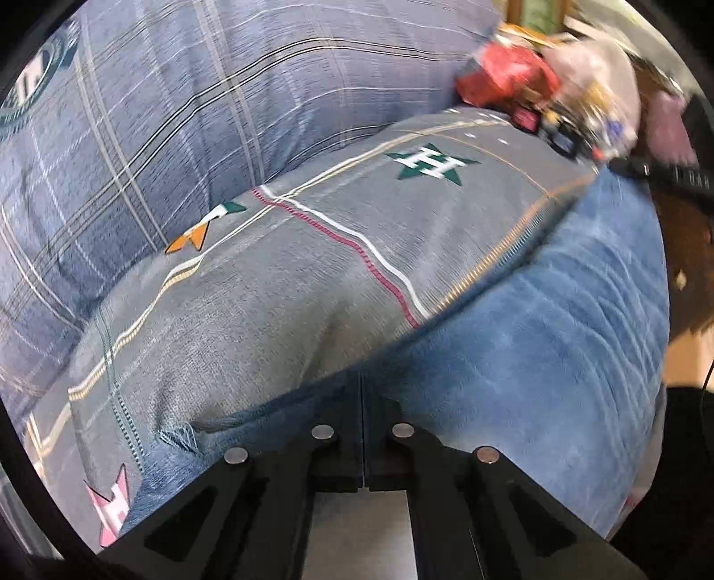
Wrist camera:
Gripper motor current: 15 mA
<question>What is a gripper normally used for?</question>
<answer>Grasping and holding objects</answer>
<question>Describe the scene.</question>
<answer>A dark gripper points at a piece of blue denim lying on grey fabric decorated with stars and stripes. Blue plaid fabric fills the upper left, and a cluttered pile with red and clear bags sits in the upper right.</answer>
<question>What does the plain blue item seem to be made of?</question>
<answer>It seems to be made of denim.</answer>
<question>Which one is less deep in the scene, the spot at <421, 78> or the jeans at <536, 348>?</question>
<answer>jeans at <536, 348></answer>
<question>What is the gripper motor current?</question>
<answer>15 mA</answer>
